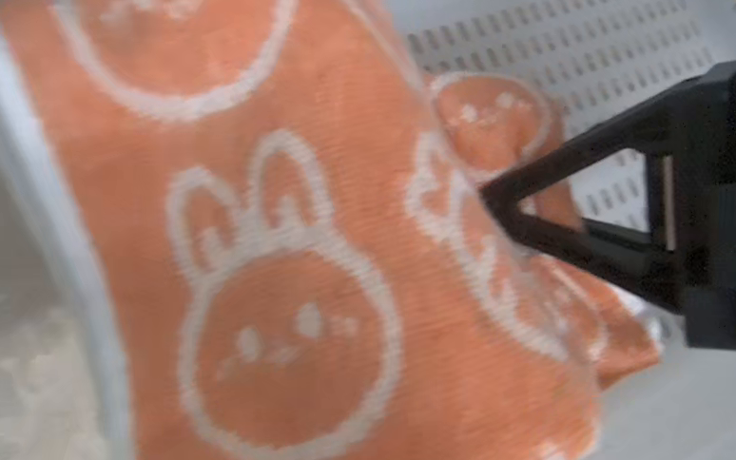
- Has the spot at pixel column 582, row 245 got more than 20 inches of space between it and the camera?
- No.
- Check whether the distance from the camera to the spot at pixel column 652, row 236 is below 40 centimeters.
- Yes.
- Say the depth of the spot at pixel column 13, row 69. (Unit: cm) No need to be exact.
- The depth of the spot at pixel column 13, row 69 is 12 centimeters.
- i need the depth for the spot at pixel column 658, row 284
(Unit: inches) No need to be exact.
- The spot at pixel column 658, row 284 sits 9 inches from the camera.
